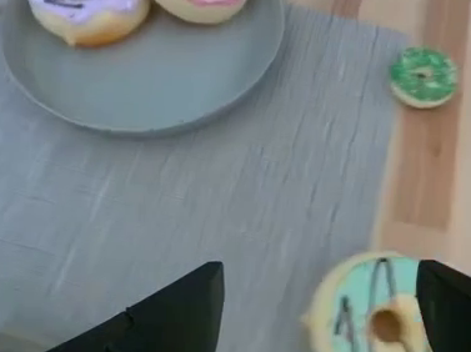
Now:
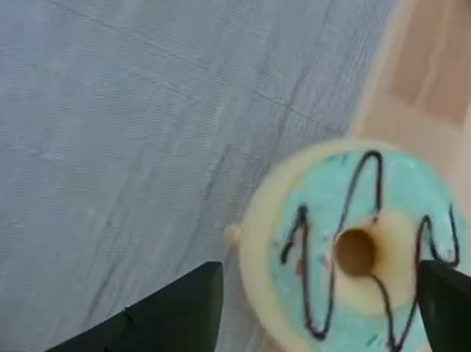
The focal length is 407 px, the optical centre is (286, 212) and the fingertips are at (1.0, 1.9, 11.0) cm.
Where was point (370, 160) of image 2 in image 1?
[381, 264]
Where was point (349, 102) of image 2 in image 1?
[366, 228]
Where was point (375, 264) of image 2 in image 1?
[400, 333]
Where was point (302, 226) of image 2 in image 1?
[346, 310]
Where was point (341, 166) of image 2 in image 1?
[364, 270]
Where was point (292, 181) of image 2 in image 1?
[337, 282]
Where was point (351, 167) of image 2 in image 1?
[371, 270]
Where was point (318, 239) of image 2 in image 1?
[357, 317]
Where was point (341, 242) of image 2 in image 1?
[374, 319]
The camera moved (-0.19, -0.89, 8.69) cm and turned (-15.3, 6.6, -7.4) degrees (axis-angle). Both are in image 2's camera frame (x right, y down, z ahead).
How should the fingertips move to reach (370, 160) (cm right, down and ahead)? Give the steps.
In image 1: (381, 264)
Lens distortion: small
With the camera's turn undone = (381, 264) rotated by (15.3, -6.6, 7.4) degrees = (332, 164)
Disparity in x = 332 - 370 = -38 px
Pixels from centre = 332 - 286 = 46 px
Depth = (focal length * move right - pixels from centre * move ahead) / disparity = (407 * (-0.19) - 46 * 8.69) / (-38) = (-77.33 - 399.74) / (-38) = -477.07 / (-38) = 12.6 cm
Right of the camera = (x - centre x) * depth / focal length = (370 - 286) * 12.6 / 407 = 2.6 cm
Down from the camera = (y - centre y) * depth / focal length = (160 - 212) * 12.6 / 407 = -1.6 cm
From the fingertips = (right, down, depth) - fingertips = (2.6, -1.6, 12.6) - (1.0, 1.9, 11.0) = (1.6, -3.5, 1.6) cm
Between the fingers? no
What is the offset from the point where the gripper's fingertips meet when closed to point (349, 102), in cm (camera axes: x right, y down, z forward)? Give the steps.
In image 1: (366, 228)
Lens distortion: small
With the camera's turn undone = (366, 228) rotated by (15.3, -6.6, 7.4) degrees = (324, 126)
Disparity in x = 324 - 349 = -25 px
Pixels from centre = 324 - 286 = 38 px
Depth = (focal length * move right - pixels from centre * move ahead) / disparity = (407 * (-0.19) - 38 * 8.69) / (-25) = (-77.33 - 330.22) / (-25) = -407.55 / (-25) = 16.3 cm
Right of the camera = (x - centre x) * depth / focal length = (349 - 286) * 16.3 / 407 = 2.5 cm
Down from the camera = (y - centre y) * depth / focal length = (102 - 212) * 16.3 / 407 = -4.4 cm
From the fingertips = (right, down, depth) - fingertips = (2.5, -4.4, 16.3) - (1.0, 1.9, 11.0) = (1.5, -6.3, 5.3) cm
Between the fingers? no
